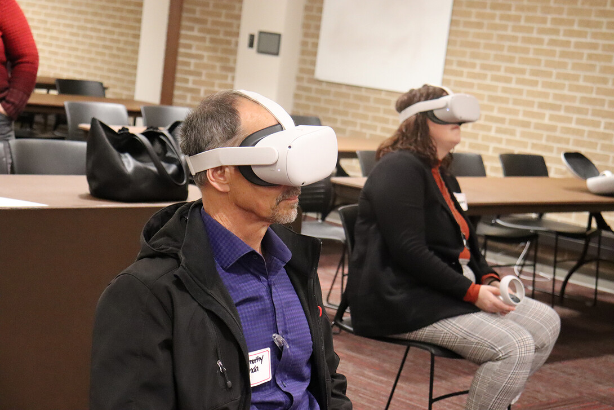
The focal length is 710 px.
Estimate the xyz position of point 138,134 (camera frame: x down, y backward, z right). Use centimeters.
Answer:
(-24, -239, -57)

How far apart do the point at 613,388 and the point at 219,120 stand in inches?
116

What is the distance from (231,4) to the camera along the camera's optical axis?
7633mm

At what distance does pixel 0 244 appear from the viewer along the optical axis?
2.07 metres

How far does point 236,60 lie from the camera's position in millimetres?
7754

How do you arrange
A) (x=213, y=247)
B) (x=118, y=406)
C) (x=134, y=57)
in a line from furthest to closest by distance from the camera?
(x=134, y=57), (x=213, y=247), (x=118, y=406)

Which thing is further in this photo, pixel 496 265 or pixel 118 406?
pixel 496 265

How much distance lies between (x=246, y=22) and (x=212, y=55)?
52 centimetres

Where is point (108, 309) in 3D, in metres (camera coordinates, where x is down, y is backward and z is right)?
(0.18, -1.25, -0.35)

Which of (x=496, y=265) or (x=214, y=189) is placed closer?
(x=214, y=189)

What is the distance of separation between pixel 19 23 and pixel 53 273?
64.0 inches

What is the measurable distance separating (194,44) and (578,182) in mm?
4526

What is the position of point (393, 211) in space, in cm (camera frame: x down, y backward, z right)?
(2, -254, 31)

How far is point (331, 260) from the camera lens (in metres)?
5.38

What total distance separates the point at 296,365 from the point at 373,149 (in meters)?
3.86

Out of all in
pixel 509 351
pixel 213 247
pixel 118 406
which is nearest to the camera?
pixel 118 406

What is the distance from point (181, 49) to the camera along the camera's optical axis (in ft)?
25.6

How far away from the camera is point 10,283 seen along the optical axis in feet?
6.95

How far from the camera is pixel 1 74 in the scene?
3318 mm

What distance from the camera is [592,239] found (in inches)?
225

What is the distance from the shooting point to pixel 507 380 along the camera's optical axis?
2361mm

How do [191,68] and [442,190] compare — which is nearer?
[442,190]

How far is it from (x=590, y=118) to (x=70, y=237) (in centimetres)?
485
